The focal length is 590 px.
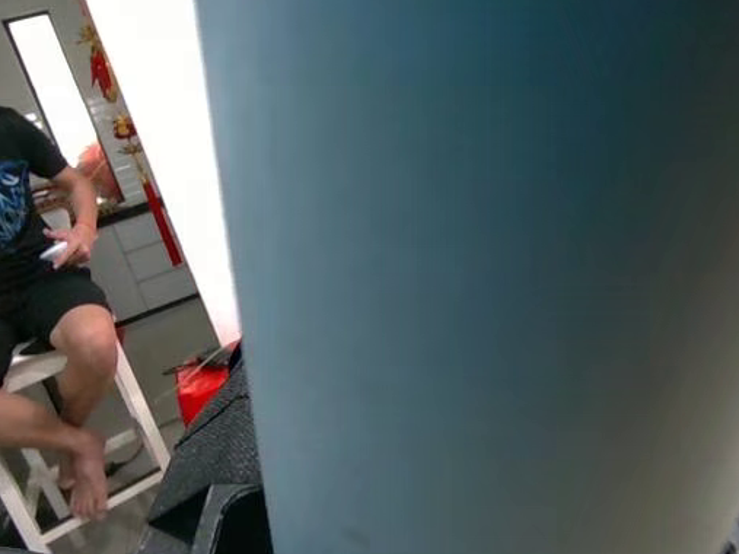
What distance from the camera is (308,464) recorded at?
0.062 meters

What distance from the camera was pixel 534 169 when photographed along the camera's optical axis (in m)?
0.040

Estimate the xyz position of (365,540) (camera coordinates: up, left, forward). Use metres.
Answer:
(-0.028, 0.000, 0.064)

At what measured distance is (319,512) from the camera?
6.4 cm

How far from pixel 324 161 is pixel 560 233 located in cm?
1.8

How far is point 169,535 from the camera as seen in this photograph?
0.070 metres

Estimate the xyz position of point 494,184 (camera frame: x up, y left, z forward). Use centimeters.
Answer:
(0.7, -0.9, 4.1)

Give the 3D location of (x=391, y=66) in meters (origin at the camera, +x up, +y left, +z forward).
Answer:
(0.015, -0.002, 0.040)

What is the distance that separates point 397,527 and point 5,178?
1.414m

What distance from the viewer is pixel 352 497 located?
0.062 m

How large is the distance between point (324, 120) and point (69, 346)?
129.4 centimetres

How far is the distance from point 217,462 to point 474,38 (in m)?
0.059

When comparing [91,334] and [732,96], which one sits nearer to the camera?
[732,96]

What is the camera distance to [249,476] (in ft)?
0.236

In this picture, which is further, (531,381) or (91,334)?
(91,334)

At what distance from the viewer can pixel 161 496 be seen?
0.242 feet

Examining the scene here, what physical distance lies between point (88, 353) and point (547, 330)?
128.5 centimetres

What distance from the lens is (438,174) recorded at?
0.138 feet

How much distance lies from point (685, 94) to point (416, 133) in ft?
0.058

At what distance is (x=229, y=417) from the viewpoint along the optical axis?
8.0cm

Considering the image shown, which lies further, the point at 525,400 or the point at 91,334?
the point at 91,334
